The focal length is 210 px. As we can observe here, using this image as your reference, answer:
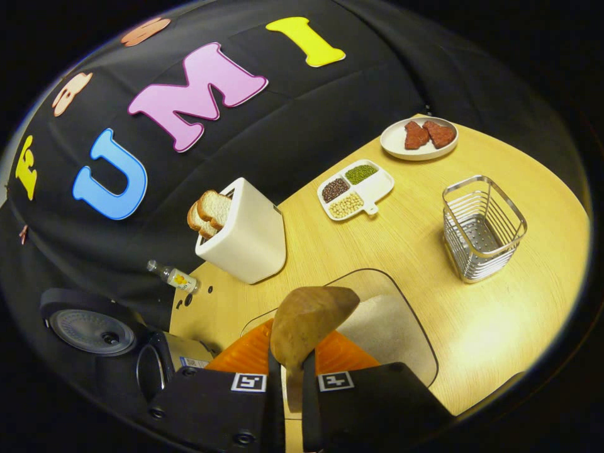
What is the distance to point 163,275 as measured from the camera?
0.477m

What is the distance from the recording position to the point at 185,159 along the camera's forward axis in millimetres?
502

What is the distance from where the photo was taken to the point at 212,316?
43.8 centimetres

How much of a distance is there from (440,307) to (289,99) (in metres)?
0.660

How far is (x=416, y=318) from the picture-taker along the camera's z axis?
201 mm

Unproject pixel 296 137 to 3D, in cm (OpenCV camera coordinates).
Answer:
(-1.4, -31.2, 56.9)

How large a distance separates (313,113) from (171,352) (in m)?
0.752

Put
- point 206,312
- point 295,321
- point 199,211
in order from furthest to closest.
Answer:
point 206,312 → point 199,211 → point 295,321

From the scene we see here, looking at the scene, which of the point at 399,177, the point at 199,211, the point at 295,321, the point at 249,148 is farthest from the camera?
the point at 249,148

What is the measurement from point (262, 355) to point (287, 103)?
2.132 ft

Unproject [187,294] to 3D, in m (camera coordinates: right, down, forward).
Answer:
(-0.394, 0.267, 0.585)

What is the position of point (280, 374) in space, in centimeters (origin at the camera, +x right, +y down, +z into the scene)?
(-0.8, 7.4, 6.6)

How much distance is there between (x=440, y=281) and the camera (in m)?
0.217

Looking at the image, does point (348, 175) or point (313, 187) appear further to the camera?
point (313, 187)

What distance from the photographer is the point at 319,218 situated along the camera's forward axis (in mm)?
449

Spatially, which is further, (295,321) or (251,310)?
(251,310)

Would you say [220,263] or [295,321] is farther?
[220,263]

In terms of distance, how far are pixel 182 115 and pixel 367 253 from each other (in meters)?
0.619

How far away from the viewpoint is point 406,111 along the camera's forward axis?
1.992 feet

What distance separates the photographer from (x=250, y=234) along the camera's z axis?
343 mm

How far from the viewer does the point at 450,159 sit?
0.316 m

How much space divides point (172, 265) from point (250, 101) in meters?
0.718

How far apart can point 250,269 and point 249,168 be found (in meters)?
0.360
